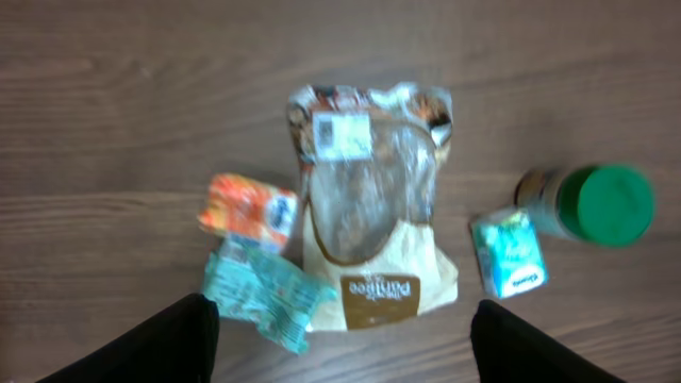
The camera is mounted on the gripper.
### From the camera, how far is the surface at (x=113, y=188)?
31.5cm

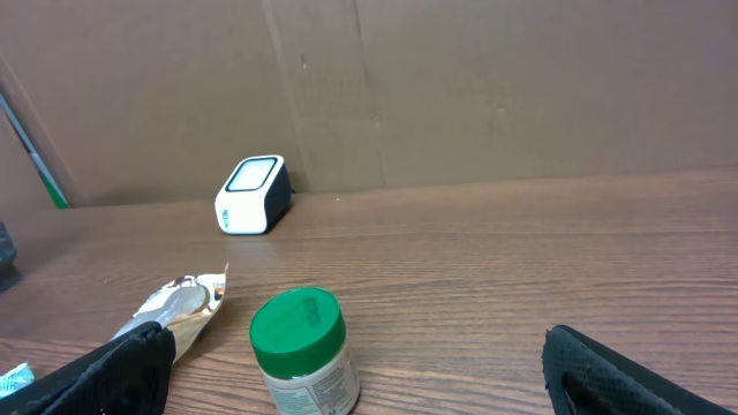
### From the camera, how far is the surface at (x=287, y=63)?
60.7cm

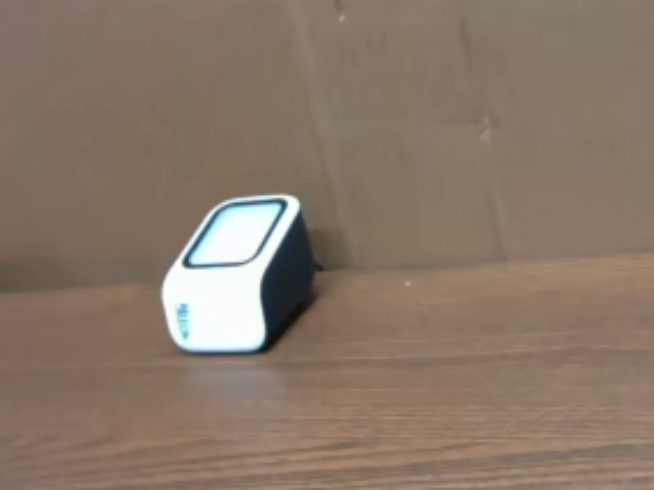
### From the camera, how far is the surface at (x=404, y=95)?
62.7cm

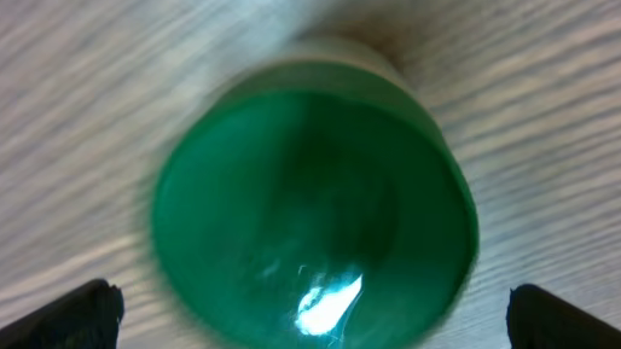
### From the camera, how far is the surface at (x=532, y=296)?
8.6cm

